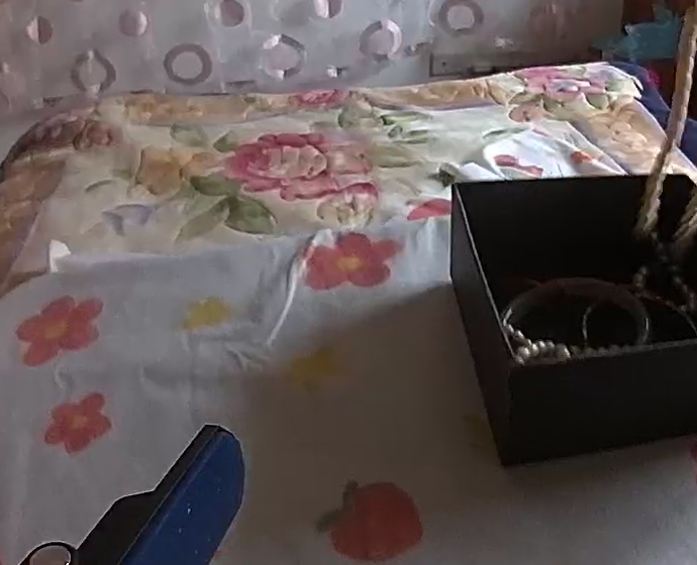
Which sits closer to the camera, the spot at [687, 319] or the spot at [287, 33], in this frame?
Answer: spot at [687, 319]
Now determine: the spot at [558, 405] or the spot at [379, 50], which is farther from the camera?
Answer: spot at [379, 50]
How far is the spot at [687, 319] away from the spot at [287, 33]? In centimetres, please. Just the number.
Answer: 190.0
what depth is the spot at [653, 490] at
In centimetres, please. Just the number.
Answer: 20.6
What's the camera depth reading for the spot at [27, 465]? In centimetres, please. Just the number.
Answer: 24.4
